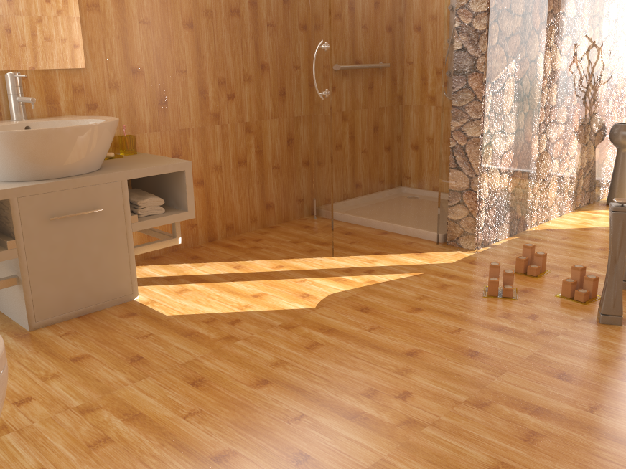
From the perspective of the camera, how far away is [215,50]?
344 centimetres

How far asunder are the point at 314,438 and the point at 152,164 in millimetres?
1531

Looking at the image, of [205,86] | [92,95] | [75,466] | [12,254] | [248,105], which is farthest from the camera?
[248,105]

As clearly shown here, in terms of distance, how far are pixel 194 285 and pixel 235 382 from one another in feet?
3.18

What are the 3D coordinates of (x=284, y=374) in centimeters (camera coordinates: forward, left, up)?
(210, 9, -46)

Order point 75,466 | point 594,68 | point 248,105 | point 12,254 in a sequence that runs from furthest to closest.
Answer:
point 594,68
point 248,105
point 12,254
point 75,466

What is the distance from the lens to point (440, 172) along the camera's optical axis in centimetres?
339

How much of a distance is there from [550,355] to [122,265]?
1.73 meters

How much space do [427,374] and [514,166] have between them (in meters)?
1.75

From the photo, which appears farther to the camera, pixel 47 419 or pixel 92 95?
pixel 92 95

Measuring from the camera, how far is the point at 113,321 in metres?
2.55

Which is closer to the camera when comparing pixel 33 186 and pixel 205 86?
pixel 33 186

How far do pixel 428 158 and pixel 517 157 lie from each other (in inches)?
47.8

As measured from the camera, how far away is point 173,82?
3294 mm

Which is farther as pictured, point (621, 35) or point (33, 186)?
point (621, 35)

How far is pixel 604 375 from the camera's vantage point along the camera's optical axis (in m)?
2.06

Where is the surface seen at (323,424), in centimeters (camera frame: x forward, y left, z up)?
(181, -3, -54)

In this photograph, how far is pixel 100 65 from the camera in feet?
9.83

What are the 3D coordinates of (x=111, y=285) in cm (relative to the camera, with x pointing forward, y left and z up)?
(269, 86, -21)

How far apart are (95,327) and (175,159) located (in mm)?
854

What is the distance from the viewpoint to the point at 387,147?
465 centimetres

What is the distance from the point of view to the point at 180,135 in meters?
3.38

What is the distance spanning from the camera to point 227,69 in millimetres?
3525
